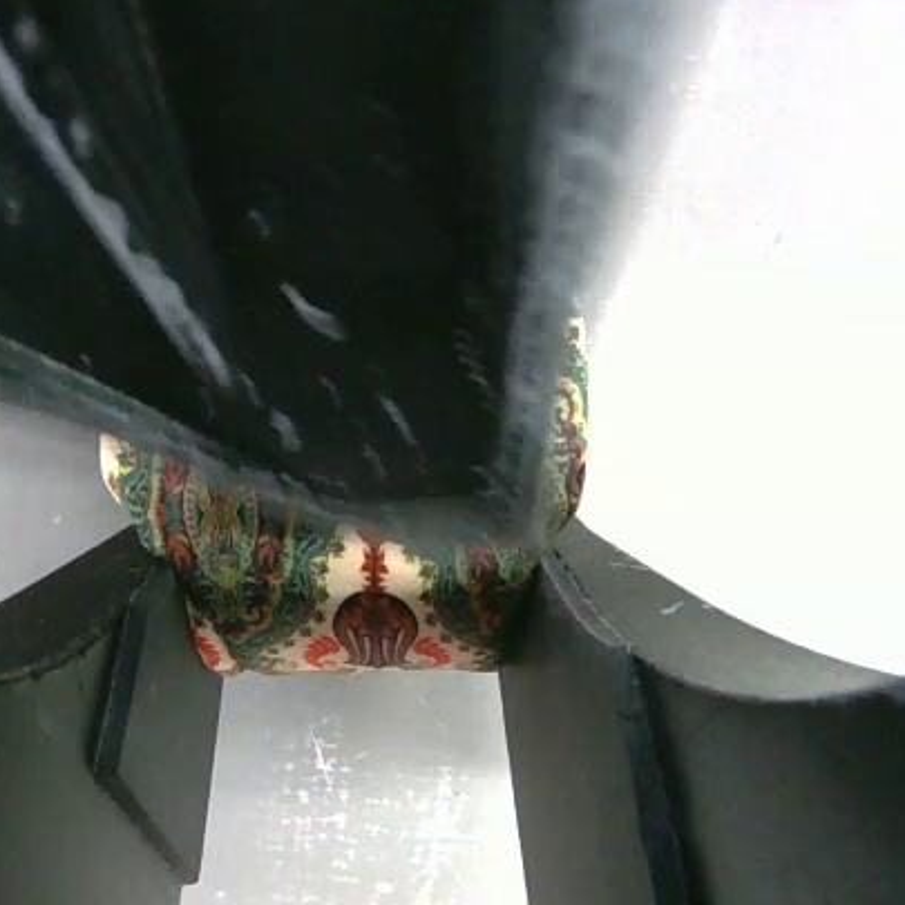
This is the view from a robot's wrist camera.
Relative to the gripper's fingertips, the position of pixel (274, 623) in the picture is lower.
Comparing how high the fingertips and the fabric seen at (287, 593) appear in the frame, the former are higher.
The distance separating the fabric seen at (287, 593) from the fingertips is 5.1 cm.
